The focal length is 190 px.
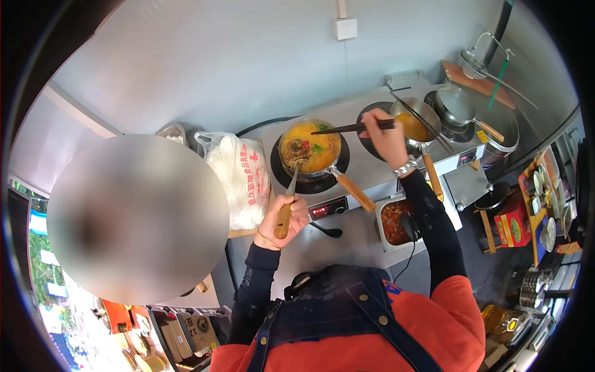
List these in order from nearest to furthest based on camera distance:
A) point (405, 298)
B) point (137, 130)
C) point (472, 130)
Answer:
1. point (405, 298)
2. point (472, 130)
3. point (137, 130)

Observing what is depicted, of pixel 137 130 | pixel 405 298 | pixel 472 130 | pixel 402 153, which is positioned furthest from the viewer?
pixel 137 130

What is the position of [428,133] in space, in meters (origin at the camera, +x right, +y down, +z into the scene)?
(0.486, -0.202, 0.585)

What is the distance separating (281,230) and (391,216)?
46.2 cm

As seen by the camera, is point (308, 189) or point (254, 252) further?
point (308, 189)

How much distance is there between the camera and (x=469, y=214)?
114.4 cm

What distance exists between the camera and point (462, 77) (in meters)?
0.70

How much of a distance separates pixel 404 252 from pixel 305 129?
23.34 inches

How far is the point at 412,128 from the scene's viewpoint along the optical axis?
1.955 ft

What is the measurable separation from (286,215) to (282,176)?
0.35 meters

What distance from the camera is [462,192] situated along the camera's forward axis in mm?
625

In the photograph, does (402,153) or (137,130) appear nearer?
(402,153)

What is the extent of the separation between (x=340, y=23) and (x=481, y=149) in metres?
0.83

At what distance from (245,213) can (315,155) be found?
12.17 inches

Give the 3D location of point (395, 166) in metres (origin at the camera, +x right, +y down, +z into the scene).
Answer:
(0.192, -0.041, 0.349)

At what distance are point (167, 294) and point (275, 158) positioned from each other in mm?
758

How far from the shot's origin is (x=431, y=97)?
65.6cm

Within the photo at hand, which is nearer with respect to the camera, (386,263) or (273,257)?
(273,257)

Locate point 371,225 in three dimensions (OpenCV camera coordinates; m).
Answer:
(0.286, 0.154, 0.719)

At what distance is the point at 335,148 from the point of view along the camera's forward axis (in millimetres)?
615

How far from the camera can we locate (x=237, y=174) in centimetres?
56.9

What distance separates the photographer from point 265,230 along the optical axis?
1.140ft

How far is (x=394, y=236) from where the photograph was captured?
0.58 m
